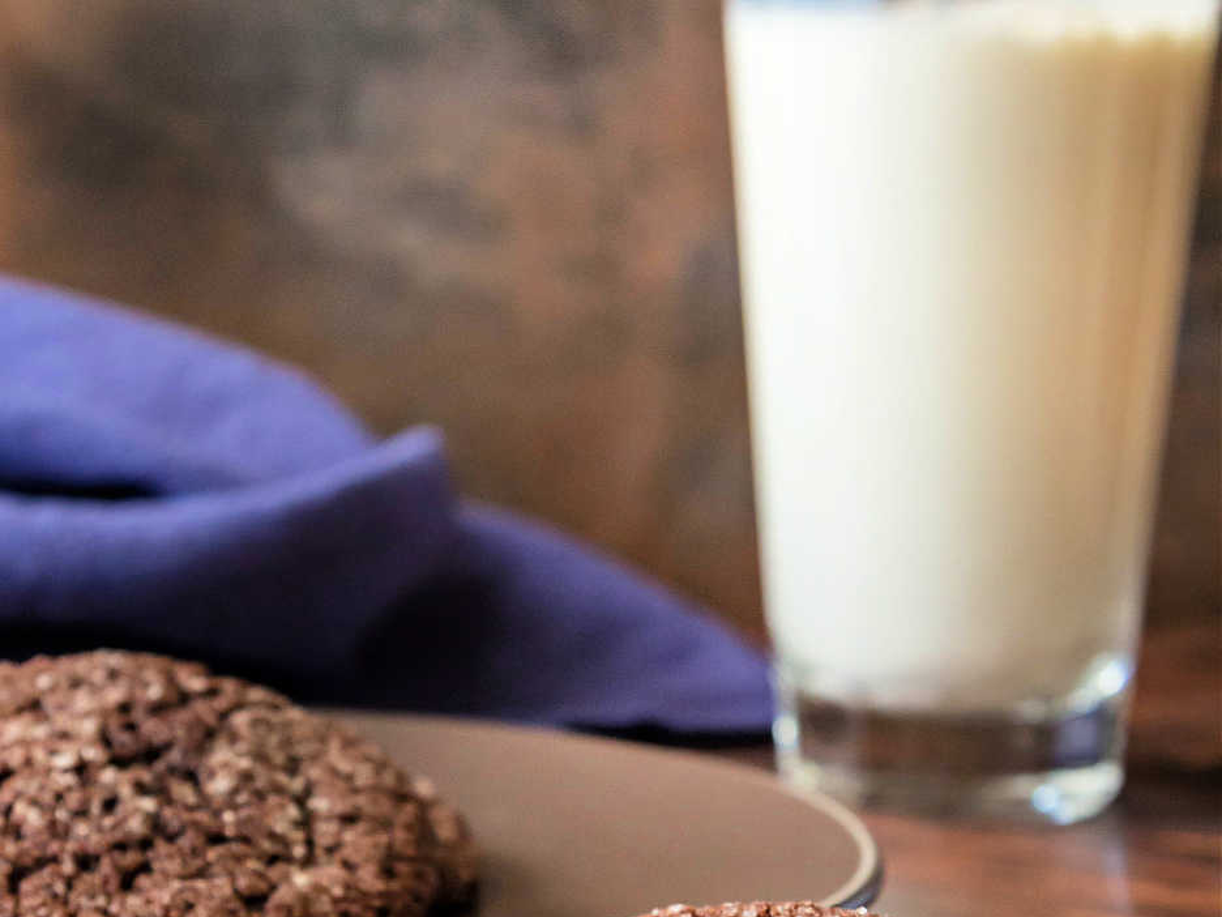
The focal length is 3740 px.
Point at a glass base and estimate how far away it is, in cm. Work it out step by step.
Pixel: (960, 753)
Edges: (777, 753), (1119, 753)
Span in pixels = 1119 - 777 = 342 px
Physical span ≈ 5.6 cm
Distance from the camera = focal length * physical span / span in pixels = 3740 * 5.6 / 342 = 61.2 cm
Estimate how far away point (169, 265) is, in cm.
82.5
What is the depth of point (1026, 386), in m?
0.608
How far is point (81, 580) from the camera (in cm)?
62.1
